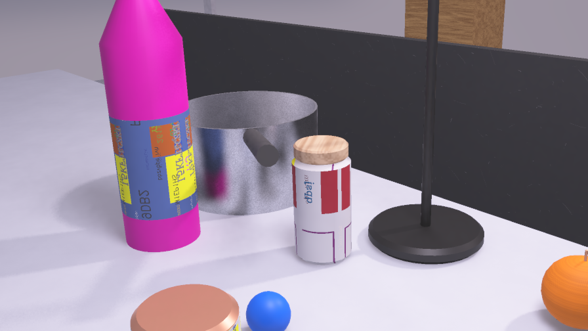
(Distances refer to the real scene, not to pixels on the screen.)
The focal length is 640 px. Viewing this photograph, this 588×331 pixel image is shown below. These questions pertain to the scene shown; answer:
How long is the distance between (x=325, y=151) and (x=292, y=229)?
163mm

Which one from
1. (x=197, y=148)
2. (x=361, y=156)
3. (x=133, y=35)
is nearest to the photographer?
(x=133, y=35)

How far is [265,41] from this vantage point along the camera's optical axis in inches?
59.91

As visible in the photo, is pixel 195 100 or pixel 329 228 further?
pixel 195 100

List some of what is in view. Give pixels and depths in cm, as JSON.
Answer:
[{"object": "ball", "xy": [268, 312], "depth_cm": 54.5}, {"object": "jar", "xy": [322, 199], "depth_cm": 65.3}, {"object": "pot", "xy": [233, 161], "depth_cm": 78.9}]

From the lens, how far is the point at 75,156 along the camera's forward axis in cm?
106.4

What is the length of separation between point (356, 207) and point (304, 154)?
202 millimetres

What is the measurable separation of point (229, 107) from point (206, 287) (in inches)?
22.65

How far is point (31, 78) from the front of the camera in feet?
5.574

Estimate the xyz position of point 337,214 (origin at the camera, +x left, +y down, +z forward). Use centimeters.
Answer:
(-4.5, 5.1, 66.3)

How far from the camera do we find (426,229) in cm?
71.6

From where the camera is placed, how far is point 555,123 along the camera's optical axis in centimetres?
100.6

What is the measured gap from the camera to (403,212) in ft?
2.499

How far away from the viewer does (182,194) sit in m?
0.720

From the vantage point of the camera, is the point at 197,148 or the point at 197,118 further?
the point at 197,118

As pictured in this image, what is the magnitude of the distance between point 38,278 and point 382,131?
78.9cm

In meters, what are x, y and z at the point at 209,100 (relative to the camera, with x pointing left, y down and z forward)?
(0.125, -0.095, 0.943)

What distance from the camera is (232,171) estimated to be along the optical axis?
794mm
